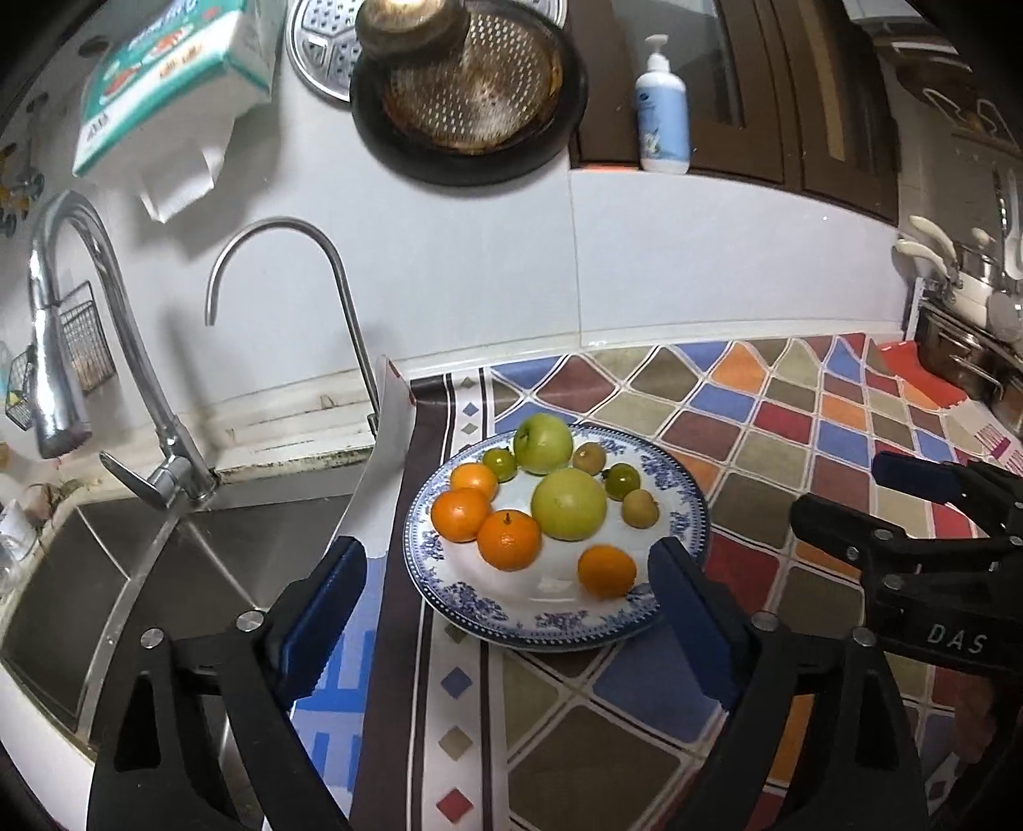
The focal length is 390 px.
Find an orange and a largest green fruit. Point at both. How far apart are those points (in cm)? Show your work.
Orange: pixel (509, 540), depth ≈ 23.2 cm
Largest green fruit: pixel (568, 504), depth ≈ 24.5 cm
Gap in the image plane ≈ 4.2 cm
Depth gap = 24.5 - 23.2 = 1.3 cm
Distance = √(gap in the image plane² + depth gap²) = √(4.2² + 1.3²) = 4.4 cm
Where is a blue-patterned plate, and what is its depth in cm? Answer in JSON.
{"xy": [685, 492], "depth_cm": 27.2}
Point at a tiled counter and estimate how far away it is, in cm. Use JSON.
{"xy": [768, 434], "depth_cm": 33.3}
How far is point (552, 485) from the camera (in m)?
0.25
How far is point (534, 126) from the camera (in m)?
0.28
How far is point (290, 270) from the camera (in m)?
0.35
